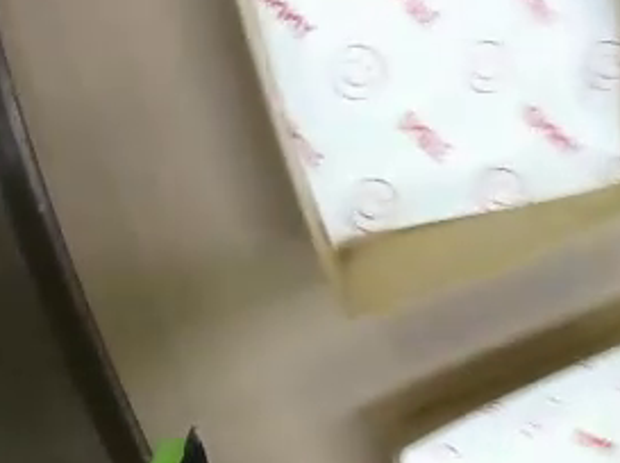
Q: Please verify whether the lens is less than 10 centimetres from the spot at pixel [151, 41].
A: no
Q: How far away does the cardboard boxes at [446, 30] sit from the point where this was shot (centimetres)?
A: approximately 26.5 centimetres
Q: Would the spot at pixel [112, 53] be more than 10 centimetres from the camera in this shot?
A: yes
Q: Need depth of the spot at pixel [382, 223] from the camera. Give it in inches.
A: approximately 10.8 inches
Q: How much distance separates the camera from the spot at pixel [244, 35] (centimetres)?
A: approximately 25.3 centimetres
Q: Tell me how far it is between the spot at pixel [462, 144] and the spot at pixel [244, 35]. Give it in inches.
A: approximately 3.2 inches
